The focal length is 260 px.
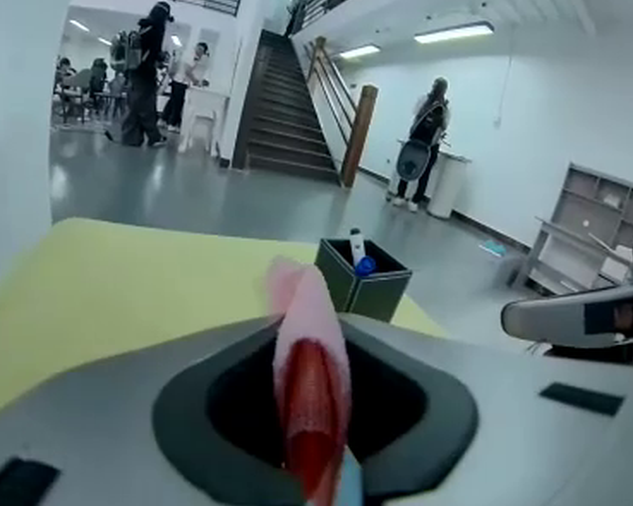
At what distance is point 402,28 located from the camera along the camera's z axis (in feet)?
9.442

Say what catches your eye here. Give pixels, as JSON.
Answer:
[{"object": "cloth", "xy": [309, 367]}]

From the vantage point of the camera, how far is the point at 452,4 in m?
1.888

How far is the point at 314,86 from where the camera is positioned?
3839 millimetres

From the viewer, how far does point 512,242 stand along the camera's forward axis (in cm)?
248.6

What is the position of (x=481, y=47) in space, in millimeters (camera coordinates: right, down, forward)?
(2210, -2482, 2322)

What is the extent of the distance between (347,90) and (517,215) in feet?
8.617

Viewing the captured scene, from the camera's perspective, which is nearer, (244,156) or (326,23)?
(244,156)

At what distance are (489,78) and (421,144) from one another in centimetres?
135.7

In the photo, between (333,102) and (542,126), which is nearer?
(542,126)

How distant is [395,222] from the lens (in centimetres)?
243.8

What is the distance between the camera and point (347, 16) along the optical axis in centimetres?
284.9

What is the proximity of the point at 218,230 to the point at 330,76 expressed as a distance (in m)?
3.440

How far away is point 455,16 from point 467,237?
9.139 feet

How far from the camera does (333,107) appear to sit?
3.336 m

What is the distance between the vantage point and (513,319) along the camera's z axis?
16.2 cm

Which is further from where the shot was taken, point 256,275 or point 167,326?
point 256,275

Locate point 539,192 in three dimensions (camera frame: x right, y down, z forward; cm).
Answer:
(230.1, -47.5, 217.3)
